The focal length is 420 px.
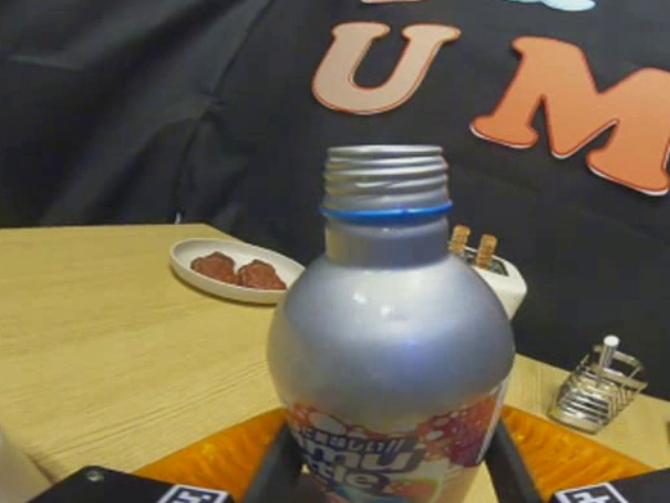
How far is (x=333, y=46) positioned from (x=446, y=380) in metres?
0.973

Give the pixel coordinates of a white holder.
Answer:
(498,281)

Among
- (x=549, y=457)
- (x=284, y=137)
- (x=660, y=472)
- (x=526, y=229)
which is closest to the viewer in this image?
(x=660, y=472)

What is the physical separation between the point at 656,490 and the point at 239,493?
0.102 meters

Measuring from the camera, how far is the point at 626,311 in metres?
0.591

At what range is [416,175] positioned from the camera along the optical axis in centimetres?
8.9

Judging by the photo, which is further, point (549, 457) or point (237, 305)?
point (237, 305)

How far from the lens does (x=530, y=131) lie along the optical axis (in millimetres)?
667

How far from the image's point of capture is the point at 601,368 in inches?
15.17

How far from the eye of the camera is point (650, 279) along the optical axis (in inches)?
22.35

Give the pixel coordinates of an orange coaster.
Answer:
[578,457]

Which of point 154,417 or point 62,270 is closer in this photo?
point 154,417

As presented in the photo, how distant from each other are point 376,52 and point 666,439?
967 millimetres

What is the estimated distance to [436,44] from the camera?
744 mm

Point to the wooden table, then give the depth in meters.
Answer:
[63,313], 0.360 meters

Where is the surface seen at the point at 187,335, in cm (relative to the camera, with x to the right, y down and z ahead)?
(-15.4, 9.7, 40.9)

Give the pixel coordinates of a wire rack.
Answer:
(597, 387)

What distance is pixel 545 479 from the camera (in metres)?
0.083

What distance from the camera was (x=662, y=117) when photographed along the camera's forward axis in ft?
1.744

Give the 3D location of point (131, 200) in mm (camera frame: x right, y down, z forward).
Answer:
(-460, -134, 866)

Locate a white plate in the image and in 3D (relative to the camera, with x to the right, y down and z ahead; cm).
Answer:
(230,270), at (-15.1, 3.1, 59.5)

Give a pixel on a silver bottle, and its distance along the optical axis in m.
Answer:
[387,351], 0.087 m

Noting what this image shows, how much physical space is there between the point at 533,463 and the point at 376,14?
3.252 ft
